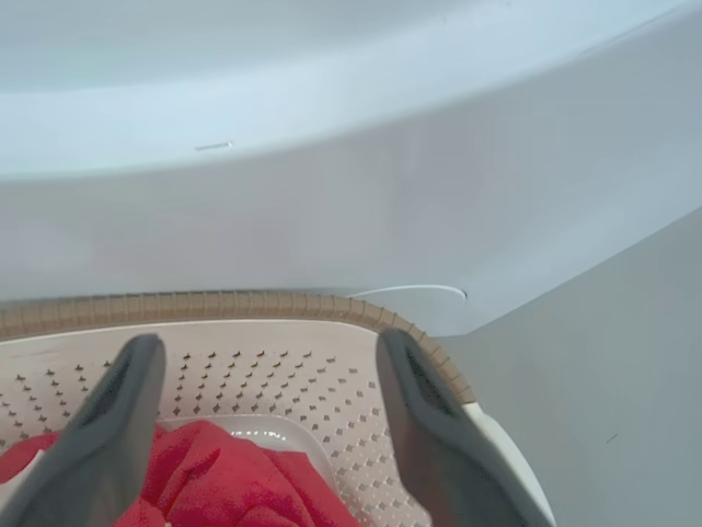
depth order the spot at pixel <138, 64> vs the spot at pixel <196, 377> - farther: the spot at pixel <196, 377>
the spot at pixel <306, 11> range from camera: 119 mm
farther item, the spot at pixel <590, 471> vs the spot at pixel <649, 342>: the spot at pixel <649, 342>
straight-line distance the spot at pixel <333, 357> to the spot at pixel <590, 471>: 288 mm
the spot at pixel <333, 357> distance from viewpoint: 248 mm
the spot at pixel <305, 95> camera distance: 134 mm
